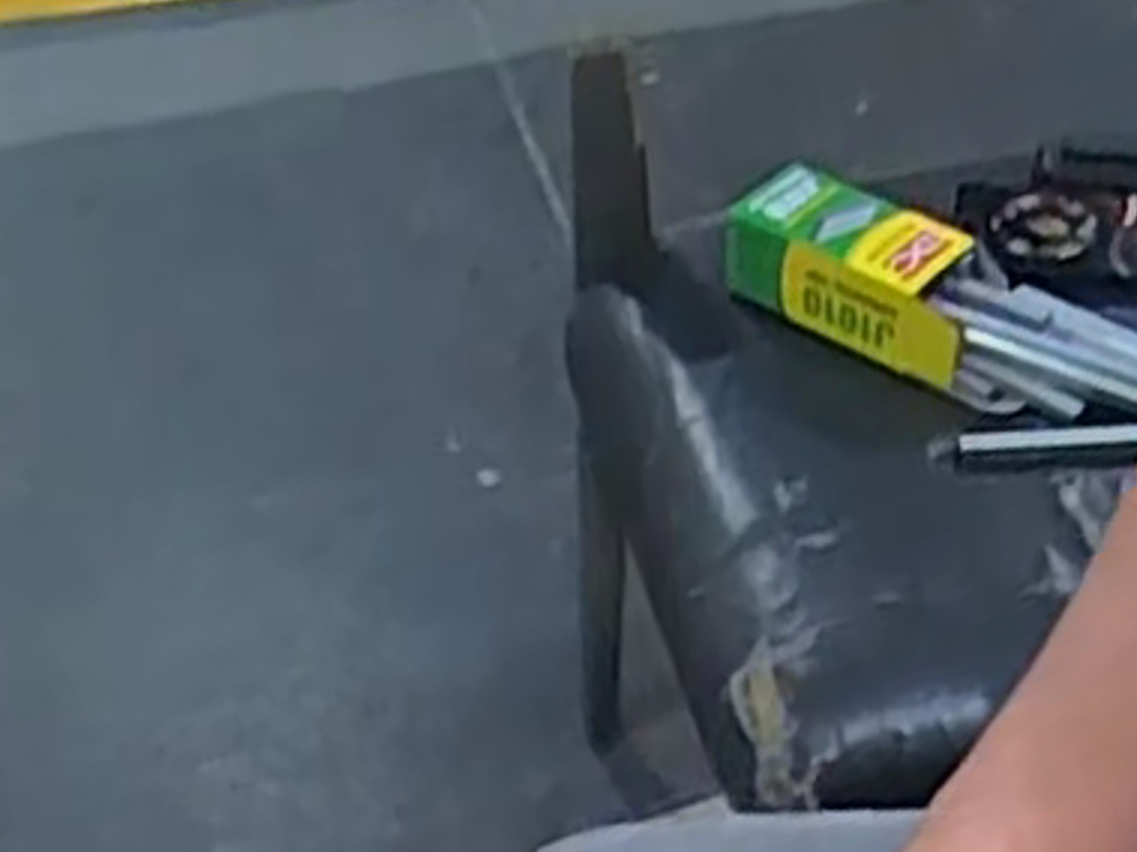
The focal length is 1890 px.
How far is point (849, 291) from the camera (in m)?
0.977
